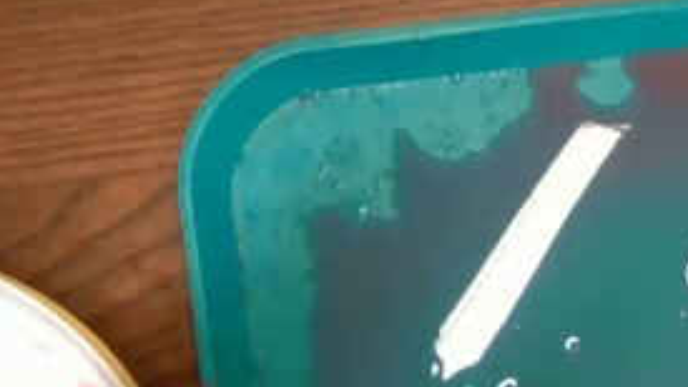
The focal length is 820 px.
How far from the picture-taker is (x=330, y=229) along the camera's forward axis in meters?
0.281

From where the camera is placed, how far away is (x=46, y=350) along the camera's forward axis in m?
0.263

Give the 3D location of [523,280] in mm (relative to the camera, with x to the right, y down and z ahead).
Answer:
(62, 30, 274)

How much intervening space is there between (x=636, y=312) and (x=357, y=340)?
0.317 feet

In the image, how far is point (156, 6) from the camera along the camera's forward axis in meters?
0.299

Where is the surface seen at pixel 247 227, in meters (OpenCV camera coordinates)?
(-0.031, 0.012, 0.282)

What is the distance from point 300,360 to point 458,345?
0.053 metres

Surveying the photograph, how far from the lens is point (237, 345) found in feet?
0.896

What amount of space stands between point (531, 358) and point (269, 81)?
0.416 feet

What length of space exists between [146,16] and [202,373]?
0.401 feet

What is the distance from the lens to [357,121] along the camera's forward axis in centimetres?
28.6

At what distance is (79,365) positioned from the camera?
26.0cm

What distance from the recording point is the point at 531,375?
0.883 ft

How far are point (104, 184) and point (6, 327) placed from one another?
55 millimetres

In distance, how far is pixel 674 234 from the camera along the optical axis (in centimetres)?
27.3

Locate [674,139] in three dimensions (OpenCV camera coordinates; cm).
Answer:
(11.7, -2.0, 27.8)

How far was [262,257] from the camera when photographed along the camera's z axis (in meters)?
0.281
